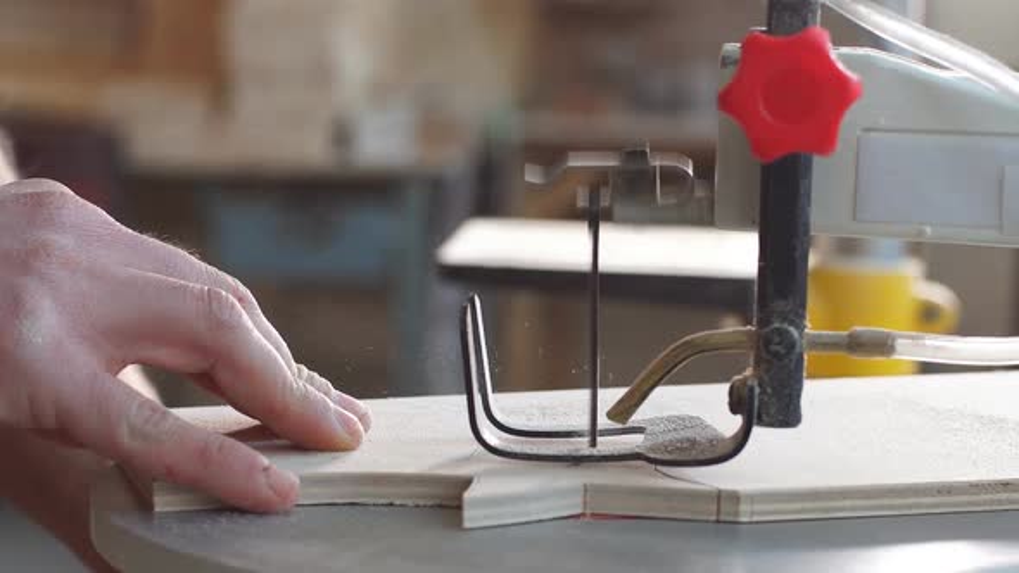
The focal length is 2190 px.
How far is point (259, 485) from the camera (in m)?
0.595
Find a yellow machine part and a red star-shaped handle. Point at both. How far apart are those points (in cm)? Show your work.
Yellow machine part: pixel (874, 309), depth: about 103.8 cm
Red star-shaped handle: pixel (790, 94), depth: about 58.9 cm
Offset across the image: about 11.6 cm
Depth offset = 103.8 - 58.9 = 44.9 cm
Straight-line distance = sqrt(offset across the image^2 + depth offset^2) = sqrt(11.6^2 + 44.9^2) = 46.4 cm
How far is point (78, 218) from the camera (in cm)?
64.3
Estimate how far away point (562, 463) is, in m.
0.628
